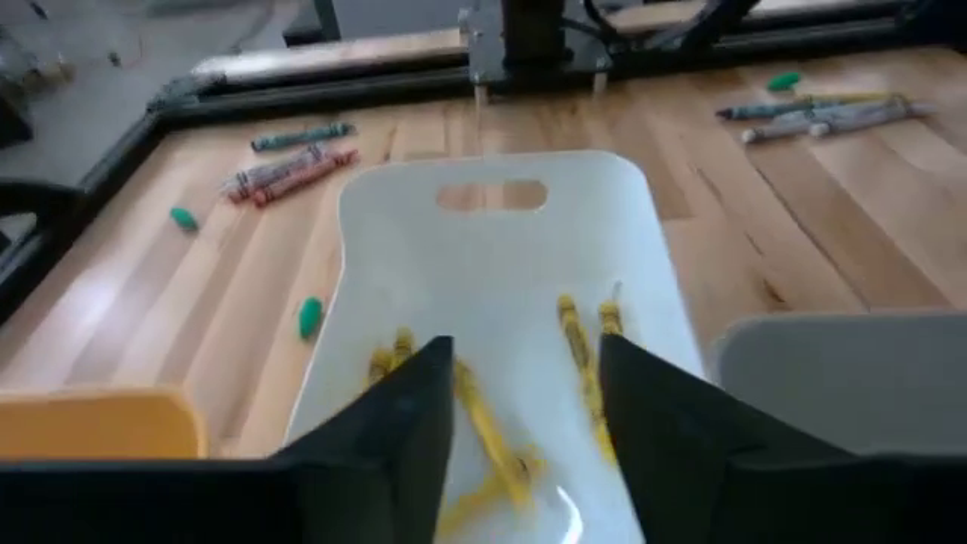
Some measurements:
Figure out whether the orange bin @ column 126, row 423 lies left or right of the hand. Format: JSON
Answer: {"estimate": "left"}
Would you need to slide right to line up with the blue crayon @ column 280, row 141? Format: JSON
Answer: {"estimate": false}
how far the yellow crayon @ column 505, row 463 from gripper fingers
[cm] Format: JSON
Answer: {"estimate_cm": 11.7}
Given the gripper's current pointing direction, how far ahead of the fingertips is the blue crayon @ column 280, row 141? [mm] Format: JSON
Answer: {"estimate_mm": 351}
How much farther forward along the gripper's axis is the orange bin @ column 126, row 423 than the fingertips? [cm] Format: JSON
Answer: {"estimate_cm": 4.4}
